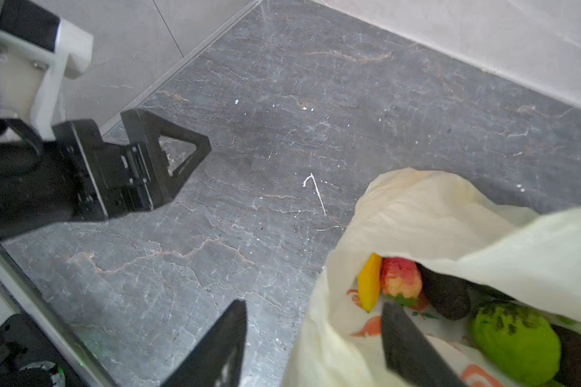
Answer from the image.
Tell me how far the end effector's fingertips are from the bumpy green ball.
246 mm
